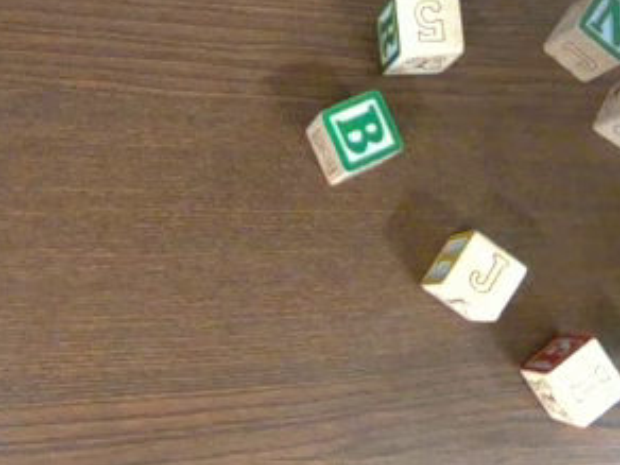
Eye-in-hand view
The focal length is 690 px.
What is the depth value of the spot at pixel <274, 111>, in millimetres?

Approx. 339 millimetres.

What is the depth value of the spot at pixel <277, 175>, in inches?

Approx. 13.2 inches.

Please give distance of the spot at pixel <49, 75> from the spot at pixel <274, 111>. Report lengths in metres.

Approx. 0.107 metres.

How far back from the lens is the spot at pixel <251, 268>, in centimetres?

Approx. 32.8 centimetres.

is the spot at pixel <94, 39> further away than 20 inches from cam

No.

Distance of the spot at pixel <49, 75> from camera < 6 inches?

No.

